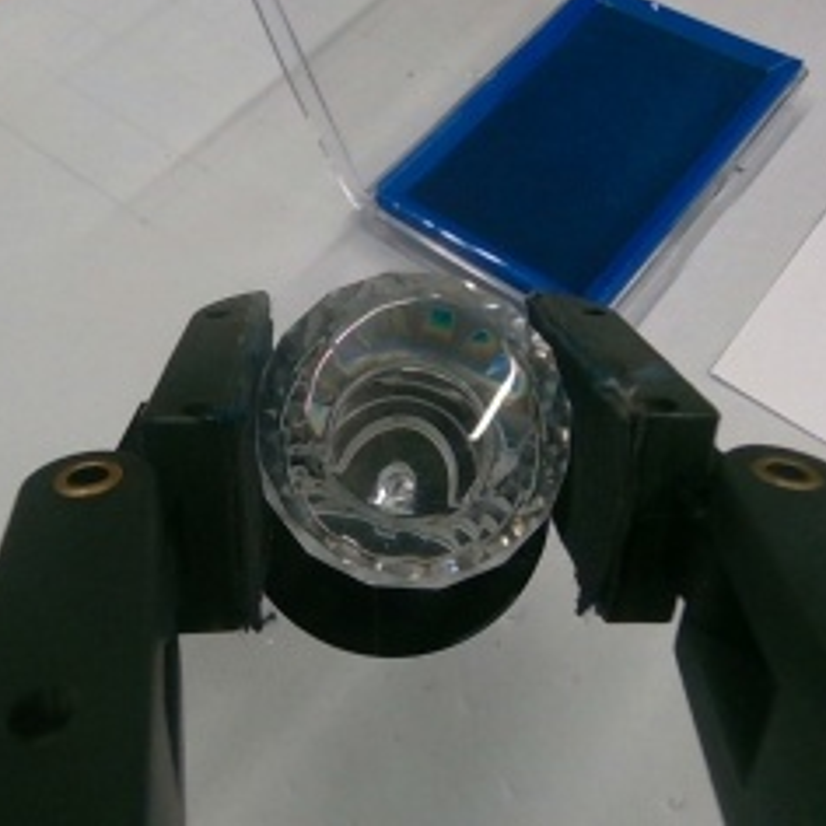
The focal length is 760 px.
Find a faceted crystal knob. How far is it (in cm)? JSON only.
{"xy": [414, 414], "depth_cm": 9.8}
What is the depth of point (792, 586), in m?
0.062
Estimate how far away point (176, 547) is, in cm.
8.3
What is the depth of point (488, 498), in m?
0.093
